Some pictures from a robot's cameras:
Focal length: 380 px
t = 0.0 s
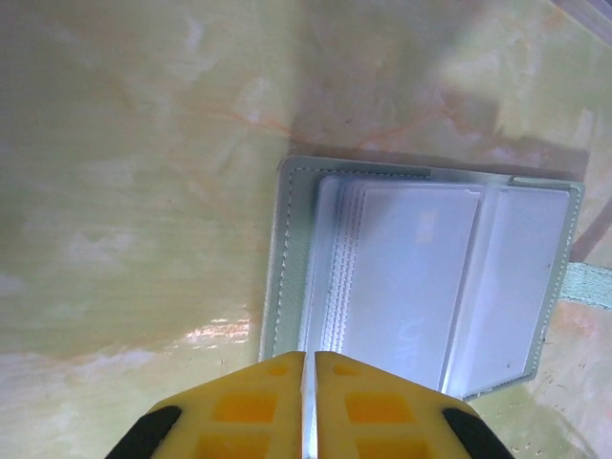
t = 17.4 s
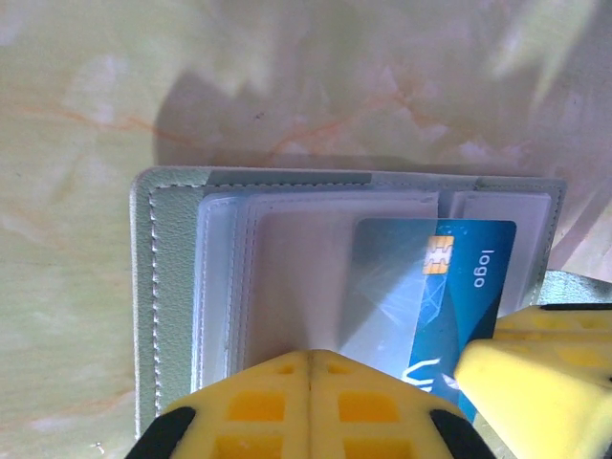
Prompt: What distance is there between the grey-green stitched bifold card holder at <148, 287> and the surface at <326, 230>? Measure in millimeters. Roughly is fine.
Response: 39 mm

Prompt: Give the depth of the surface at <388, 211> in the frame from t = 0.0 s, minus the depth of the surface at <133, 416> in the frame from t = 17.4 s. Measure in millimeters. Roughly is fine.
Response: 25 mm

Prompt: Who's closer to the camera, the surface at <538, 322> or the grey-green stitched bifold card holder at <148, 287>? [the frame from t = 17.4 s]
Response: The grey-green stitched bifold card holder at <148, 287>

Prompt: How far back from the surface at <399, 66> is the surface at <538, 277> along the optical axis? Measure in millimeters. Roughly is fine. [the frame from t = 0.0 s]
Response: 57 mm

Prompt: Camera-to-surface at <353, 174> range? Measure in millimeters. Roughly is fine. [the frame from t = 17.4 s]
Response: 94 mm

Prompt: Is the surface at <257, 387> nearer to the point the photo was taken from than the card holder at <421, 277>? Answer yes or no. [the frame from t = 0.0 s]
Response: Yes

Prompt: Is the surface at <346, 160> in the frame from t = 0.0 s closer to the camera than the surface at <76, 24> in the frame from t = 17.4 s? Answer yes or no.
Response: No

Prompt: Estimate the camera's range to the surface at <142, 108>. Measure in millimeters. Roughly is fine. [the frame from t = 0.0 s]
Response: 85 mm

